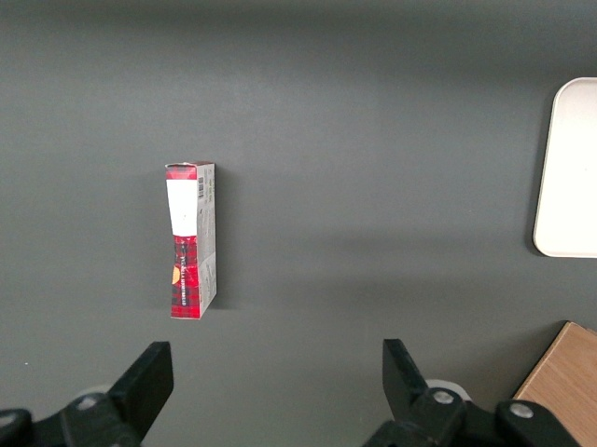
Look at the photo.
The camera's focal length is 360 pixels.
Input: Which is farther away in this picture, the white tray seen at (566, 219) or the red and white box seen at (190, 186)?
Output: The white tray
